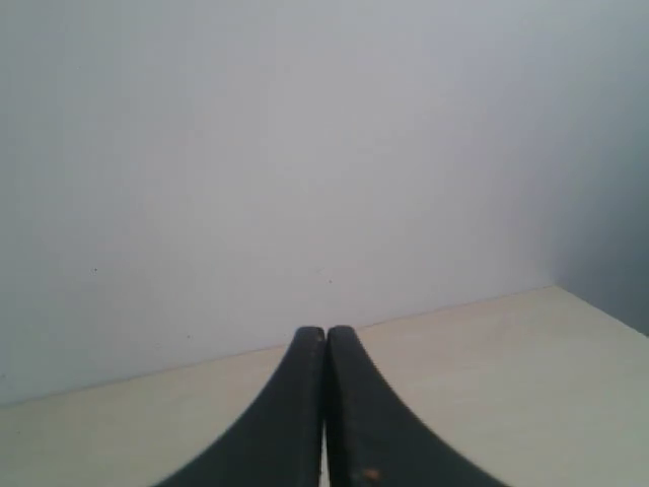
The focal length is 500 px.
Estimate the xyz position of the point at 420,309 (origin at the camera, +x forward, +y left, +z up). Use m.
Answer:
(0.707, -0.138, -0.122)

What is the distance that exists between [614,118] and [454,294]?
1.000 feet

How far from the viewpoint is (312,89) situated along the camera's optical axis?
56.2 centimetres

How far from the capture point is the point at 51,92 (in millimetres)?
524

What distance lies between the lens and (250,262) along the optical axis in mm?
640

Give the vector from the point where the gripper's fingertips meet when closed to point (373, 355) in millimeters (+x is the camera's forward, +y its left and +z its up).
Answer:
(505, -64, -133)

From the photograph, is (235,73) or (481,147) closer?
(235,73)

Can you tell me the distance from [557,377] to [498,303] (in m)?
0.186

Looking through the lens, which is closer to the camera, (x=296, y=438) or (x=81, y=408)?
(x=296, y=438)

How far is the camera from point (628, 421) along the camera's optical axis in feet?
1.499

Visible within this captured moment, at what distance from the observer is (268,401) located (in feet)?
0.273

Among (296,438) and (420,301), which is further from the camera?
(420,301)

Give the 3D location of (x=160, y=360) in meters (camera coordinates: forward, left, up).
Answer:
(0.669, 0.216, -0.183)

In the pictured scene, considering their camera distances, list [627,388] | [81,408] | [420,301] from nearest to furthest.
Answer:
[627,388], [81,408], [420,301]

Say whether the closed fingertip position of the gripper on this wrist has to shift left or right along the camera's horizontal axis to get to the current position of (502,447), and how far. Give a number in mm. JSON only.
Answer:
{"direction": "right", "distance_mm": 160}

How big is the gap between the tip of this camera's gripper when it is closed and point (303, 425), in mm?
44

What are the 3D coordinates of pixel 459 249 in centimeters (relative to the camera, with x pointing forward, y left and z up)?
(68.2, -18.6, -3.5)

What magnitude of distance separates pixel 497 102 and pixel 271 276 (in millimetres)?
354

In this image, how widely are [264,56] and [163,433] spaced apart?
420mm

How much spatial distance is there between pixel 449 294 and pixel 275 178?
30.2cm

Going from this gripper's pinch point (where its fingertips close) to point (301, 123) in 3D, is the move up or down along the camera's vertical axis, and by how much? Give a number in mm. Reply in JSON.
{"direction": "up", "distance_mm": 147}

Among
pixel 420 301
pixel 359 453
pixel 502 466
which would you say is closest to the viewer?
pixel 359 453

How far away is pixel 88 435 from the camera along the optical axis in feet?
1.835

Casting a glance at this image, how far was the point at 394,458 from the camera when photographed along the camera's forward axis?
0.221ft

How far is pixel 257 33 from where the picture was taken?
52.9cm

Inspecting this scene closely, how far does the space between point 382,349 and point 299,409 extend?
57.5 cm

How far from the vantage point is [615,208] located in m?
0.696
